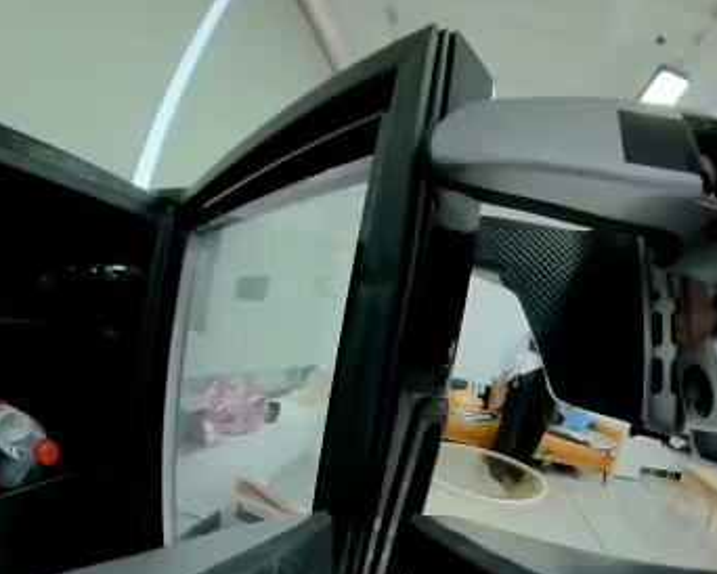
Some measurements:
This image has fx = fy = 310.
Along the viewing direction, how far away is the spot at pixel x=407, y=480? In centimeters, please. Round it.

Its depth is about 9 centimeters.

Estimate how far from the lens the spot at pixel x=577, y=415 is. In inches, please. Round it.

97 inches from the camera.

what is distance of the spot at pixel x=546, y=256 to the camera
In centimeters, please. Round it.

The depth is 14 centimeters.

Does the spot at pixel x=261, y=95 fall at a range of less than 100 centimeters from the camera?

no

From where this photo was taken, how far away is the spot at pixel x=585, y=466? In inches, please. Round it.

It's roughly 81 inches from the lens.

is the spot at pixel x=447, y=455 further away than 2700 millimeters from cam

no

